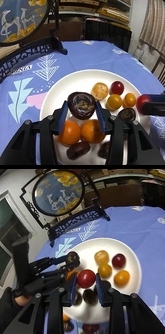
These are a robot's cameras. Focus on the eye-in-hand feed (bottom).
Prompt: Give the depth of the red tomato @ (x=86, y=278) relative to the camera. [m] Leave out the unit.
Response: 0.112

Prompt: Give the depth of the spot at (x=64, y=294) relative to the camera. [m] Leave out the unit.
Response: 0.071

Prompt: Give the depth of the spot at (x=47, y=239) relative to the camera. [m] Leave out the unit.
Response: 1.391

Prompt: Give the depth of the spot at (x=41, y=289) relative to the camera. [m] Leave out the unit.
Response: 0.109

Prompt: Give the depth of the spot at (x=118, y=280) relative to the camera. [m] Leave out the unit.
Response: 0.151

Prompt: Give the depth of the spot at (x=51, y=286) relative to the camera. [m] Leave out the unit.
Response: 0.121

